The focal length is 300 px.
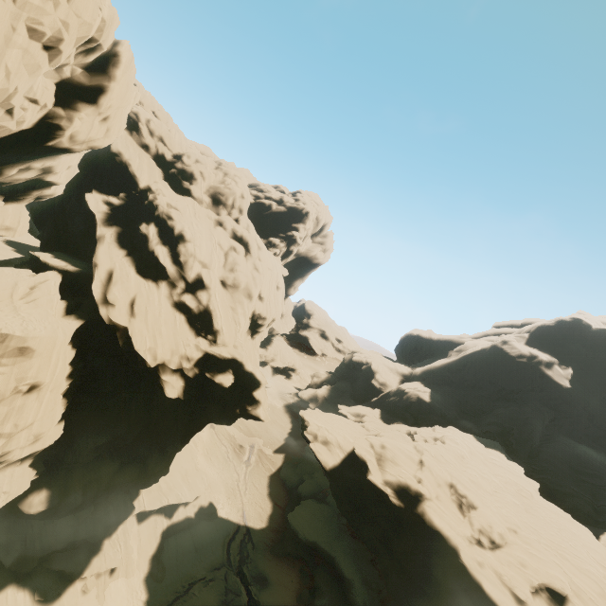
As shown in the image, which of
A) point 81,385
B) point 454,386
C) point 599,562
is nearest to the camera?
point 81,385

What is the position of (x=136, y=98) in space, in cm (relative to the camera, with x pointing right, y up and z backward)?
(-1425, 1758, -2598)

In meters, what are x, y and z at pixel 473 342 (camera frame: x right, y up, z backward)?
(41.42, -9.52, -73.44)

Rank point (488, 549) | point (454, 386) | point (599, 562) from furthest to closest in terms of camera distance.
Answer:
1. point (454, 386)
2. point (599, 562)
3. point (488, 549)

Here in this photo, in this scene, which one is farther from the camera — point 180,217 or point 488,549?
point 180,217

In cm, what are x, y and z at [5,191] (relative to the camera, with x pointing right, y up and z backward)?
(-2603, 972, -2648)

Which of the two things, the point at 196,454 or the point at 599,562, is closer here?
the point at 599,562

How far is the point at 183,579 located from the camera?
105ft

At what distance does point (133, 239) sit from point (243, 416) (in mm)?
23395

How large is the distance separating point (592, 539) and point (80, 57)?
6592 cm

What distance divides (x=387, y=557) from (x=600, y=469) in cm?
3917

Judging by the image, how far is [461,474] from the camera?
35.4 metres

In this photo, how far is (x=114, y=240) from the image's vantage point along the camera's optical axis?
105ft

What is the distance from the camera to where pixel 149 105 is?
50.0 meters

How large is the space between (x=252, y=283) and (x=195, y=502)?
29.6 m

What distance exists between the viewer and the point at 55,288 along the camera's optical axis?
25.9 meters

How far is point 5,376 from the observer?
19453 mm

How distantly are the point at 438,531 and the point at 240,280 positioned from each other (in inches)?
1322

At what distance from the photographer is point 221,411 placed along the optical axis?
3170cm

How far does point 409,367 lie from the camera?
3019 inches

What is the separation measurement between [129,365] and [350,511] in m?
30.1

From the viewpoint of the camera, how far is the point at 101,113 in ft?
73.6
